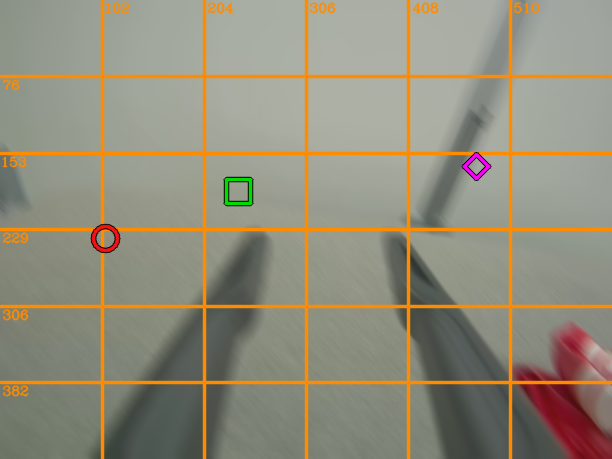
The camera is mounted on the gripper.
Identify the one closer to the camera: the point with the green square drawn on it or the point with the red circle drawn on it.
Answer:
The point with the red circle drawn on it.
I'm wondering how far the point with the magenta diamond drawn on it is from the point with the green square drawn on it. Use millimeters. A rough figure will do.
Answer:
554 millimetres.
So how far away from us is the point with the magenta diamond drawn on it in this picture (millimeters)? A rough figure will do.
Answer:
669 millimetres.
